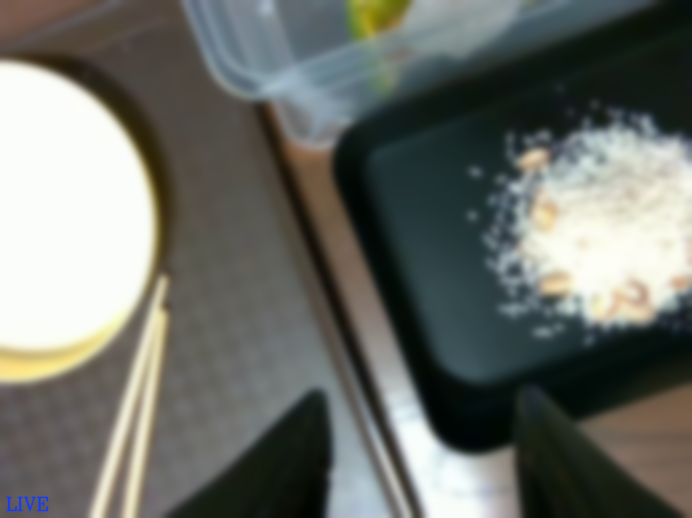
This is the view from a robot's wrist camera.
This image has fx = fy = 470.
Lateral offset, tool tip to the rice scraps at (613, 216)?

113 mm to the right to line up with the rice scraps at (613, 216).

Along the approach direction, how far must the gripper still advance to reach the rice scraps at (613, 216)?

Roughly 182 mm.

